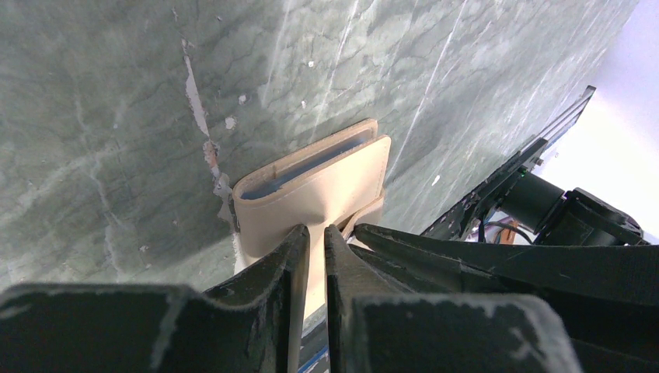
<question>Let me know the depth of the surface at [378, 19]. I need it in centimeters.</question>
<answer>13.0 centimeters.</answer>
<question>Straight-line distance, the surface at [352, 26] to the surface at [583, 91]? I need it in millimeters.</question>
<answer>Roughly 564 millimeters.</answer>
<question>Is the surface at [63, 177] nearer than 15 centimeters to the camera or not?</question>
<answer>yep</answer>
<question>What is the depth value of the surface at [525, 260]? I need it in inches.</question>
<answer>I'd estimate 5.1 inches.</answer>
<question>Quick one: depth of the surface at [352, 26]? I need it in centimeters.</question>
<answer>Depth: 12.4 centimeters.</answer>
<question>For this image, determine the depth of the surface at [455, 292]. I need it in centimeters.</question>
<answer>Maybe 14.5 centimeters.</answer>
